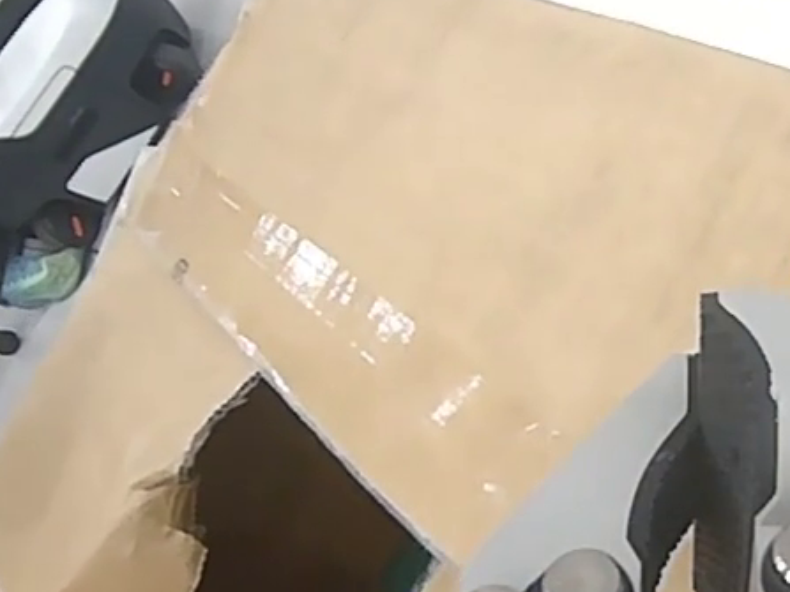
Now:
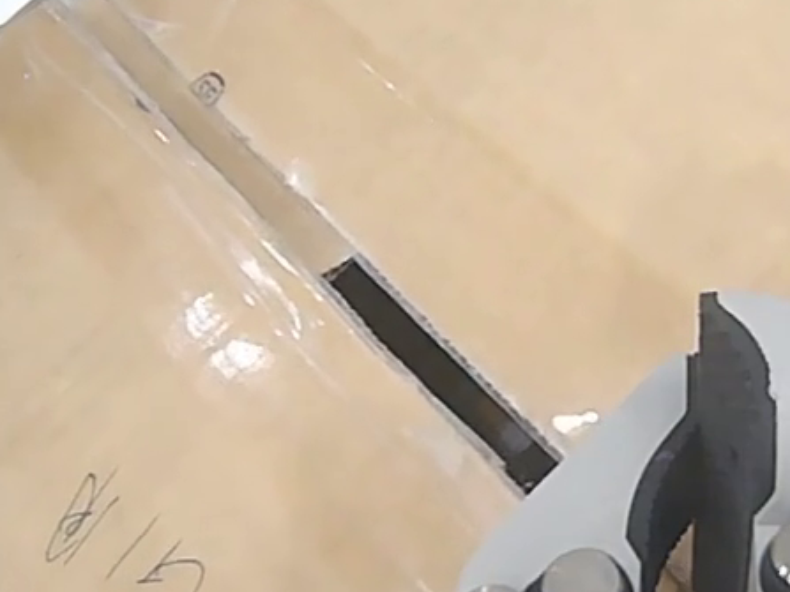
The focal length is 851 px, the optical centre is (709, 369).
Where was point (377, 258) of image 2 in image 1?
[283, 375]
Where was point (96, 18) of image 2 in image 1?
[125, 245]
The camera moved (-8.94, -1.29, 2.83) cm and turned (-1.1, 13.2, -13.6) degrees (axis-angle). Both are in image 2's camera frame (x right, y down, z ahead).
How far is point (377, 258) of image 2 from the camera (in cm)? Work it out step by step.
Match in image 1: (283, 375)
Lens distortion: small
With the camera's turn undone = (283, 375) rotated by (1.1, -13.2, 13.6) degrees = (17, 216)
Parallax in x = 17 - 377 = -360 px
Pixels from centre = 17 - 709 = -692 px
Depth = (focal length · move right - pixels from centre · move ahead) / parallax = (851 · (-8.94) - (-692) · 2.83) / (-360) = (-7607.94 - (-1958.36)) / (-360) = -5649.58 / (-360) = 15.7 cm
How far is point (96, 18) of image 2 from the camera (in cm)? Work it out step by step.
Match in image 1: (125, 245)
Lens distortion: too large to triangulate
Depth ≈ 20.2 cm
